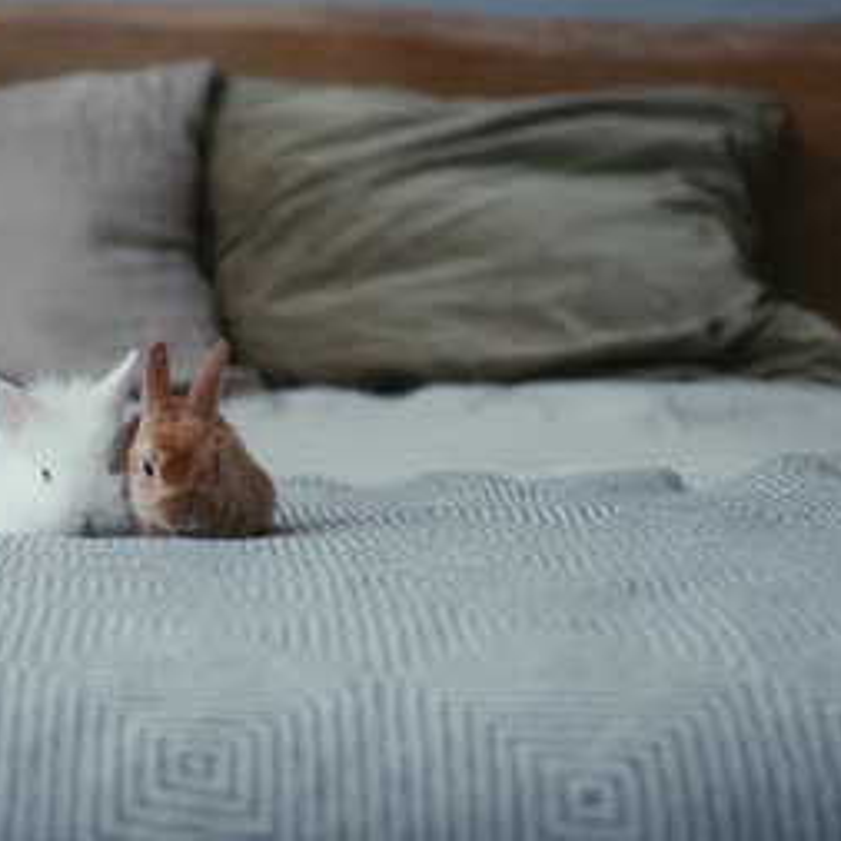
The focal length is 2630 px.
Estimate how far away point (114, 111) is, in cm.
281.9
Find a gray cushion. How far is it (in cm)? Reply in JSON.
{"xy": [58, 224], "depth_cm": 273.7}
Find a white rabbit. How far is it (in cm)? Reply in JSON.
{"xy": [48, 457], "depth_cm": 185.8}
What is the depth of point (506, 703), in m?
1.498
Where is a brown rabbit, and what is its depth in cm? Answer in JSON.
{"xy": [194, 460], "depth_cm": 179.7}
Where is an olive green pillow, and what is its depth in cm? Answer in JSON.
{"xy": [503, 234], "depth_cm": 269.7}
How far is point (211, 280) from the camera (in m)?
2.857
